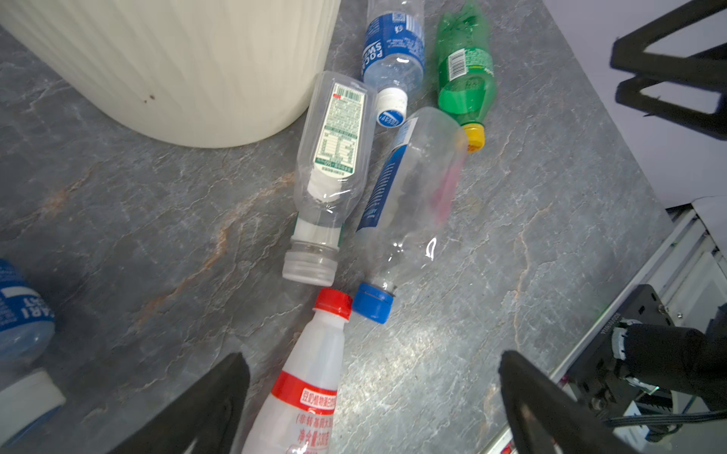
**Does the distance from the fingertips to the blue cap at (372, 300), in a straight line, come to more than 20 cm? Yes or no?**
no

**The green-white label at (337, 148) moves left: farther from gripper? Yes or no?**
yes

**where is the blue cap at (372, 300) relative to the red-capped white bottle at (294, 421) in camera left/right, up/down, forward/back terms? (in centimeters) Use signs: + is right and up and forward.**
(+4.9, +6.1, +3.5)

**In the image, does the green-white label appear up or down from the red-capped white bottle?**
up

